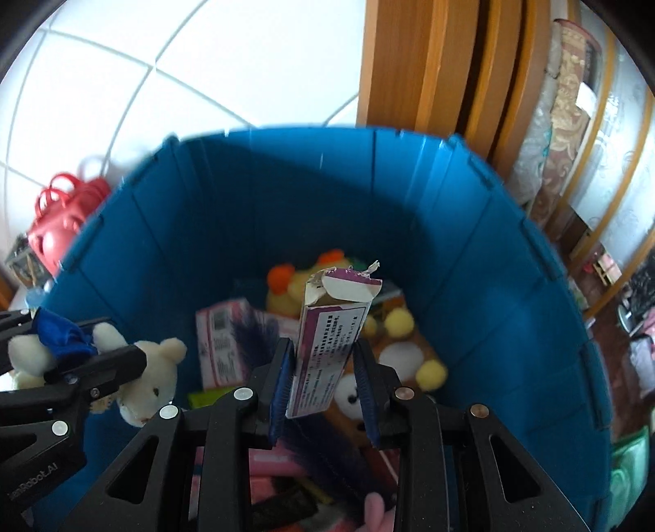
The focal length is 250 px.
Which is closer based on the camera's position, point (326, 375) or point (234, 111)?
point (326, 375)

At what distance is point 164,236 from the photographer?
0.254 m

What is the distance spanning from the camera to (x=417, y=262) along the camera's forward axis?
0.365m

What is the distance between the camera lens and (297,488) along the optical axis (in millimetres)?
217

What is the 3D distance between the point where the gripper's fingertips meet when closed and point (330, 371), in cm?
1.3

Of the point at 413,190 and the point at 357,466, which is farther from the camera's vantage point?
the point at 413,190

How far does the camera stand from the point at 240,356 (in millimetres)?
285

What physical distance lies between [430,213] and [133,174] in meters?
0.376

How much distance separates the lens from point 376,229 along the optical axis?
39.1 centimetres

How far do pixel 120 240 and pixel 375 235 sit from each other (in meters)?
0.352

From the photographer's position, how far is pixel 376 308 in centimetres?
33.0

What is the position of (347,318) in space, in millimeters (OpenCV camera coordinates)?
(10, 16, 101)

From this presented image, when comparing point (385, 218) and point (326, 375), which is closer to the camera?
point (326, 375)

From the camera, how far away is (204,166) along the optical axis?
305mm

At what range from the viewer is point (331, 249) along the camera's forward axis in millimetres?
416

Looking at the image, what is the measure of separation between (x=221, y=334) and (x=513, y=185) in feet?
2.751

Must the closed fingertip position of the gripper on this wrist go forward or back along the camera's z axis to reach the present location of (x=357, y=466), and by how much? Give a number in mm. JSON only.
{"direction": "forward", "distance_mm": 65}

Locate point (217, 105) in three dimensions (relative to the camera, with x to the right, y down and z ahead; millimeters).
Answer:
(-225, -370, 411)

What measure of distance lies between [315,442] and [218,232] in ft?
1.109

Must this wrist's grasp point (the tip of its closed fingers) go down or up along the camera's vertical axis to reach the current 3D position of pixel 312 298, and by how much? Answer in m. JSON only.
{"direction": "up", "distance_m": 0.030}

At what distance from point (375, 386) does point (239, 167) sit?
32.8cm

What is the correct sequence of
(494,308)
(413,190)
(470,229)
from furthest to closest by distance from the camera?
(413,190) → (470,229) → (494,308)

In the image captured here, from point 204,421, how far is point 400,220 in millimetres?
378

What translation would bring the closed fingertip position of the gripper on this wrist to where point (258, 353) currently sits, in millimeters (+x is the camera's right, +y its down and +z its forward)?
(-74, 47, 142)

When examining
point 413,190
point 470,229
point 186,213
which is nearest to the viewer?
point 470,229

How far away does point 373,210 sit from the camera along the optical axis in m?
0.367

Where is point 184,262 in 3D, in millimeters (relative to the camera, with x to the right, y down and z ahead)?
(-184, -23, 299)
